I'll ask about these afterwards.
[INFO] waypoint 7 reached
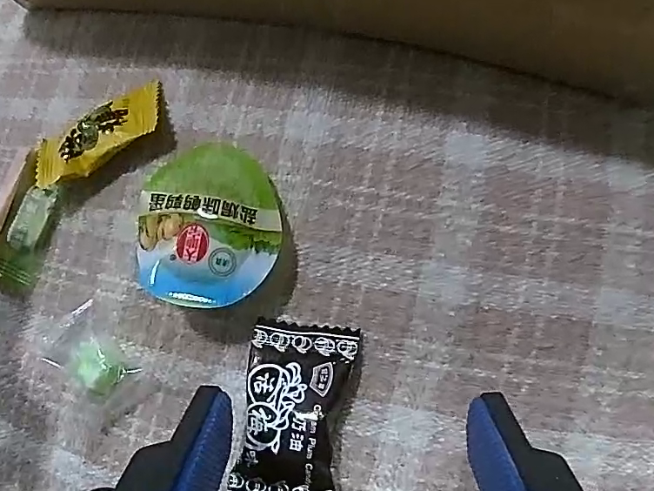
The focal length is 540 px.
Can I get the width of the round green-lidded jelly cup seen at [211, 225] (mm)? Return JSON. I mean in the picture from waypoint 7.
{"estimate_mm": 41}

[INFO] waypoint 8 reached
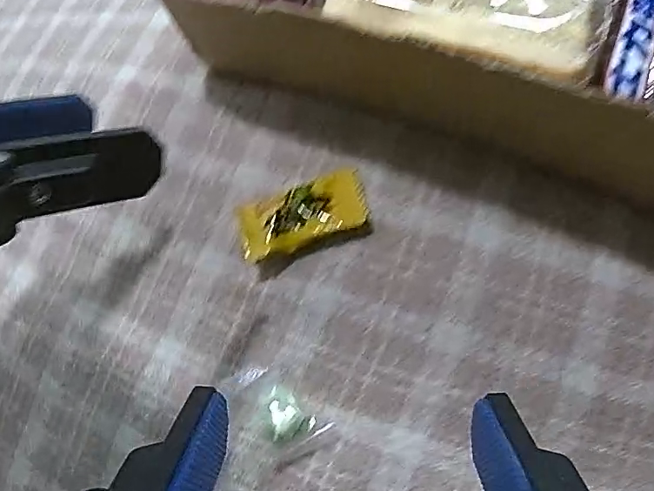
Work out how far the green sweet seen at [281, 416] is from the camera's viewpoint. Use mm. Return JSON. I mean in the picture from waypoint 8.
{"estimate_mm": 173}

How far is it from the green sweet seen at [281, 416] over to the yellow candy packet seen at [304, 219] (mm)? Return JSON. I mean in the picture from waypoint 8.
{"estimate_mm": 72}

